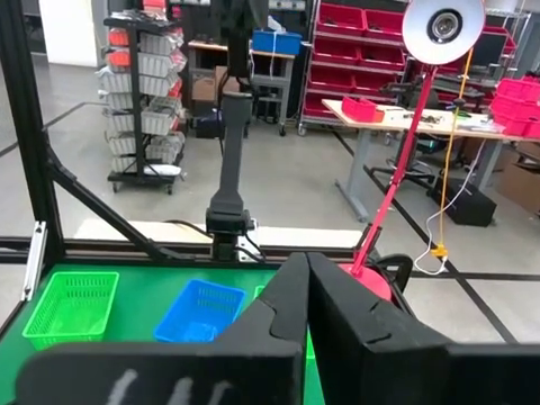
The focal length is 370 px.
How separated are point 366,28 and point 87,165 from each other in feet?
9.942

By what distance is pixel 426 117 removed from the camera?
2654mm

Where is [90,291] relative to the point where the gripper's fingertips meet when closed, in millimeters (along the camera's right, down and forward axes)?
(-337, 144, 546)

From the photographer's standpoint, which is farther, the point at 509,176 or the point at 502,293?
the point at 509,176

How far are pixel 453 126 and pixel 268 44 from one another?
2.080m

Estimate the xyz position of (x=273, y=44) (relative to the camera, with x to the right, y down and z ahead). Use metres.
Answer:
(0.038, -1.608, 3.690)

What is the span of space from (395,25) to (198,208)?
294.7cm

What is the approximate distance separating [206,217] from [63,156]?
2.832 meters

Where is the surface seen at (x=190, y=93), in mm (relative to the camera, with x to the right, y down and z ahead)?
(-795, -1086, 3626)

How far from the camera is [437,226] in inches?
106.46

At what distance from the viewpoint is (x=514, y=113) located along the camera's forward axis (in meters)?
2.411

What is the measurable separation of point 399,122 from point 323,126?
2.192 meters

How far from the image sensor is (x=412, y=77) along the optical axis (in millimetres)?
3900

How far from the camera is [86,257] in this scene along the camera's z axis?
76.0cm

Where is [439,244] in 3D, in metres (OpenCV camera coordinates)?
(1.152, 0.288, 2.467)

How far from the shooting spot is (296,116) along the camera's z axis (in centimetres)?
426.0

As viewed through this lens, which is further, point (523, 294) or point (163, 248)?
point (523, 294)

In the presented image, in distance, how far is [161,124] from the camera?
8.525ft

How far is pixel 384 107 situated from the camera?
2.727 meters

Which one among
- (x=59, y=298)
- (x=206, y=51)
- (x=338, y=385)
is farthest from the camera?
(x=206, y=51)

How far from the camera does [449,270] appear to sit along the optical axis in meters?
2.248

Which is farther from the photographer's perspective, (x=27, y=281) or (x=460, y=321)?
(x=460, y=321)

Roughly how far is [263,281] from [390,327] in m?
0.725

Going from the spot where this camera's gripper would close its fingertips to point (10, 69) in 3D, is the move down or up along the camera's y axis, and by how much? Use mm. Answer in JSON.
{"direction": "up", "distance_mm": 232}

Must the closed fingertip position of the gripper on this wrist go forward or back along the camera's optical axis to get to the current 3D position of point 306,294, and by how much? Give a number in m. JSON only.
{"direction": "back", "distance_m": 0.033}

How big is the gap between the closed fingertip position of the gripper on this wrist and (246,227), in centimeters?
69.2

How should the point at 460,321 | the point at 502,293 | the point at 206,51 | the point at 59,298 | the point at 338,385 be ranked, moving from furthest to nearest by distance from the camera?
the point at 206,51
the point at 502,293
the point at 460,321
the point at 59,298
the point at 338,385
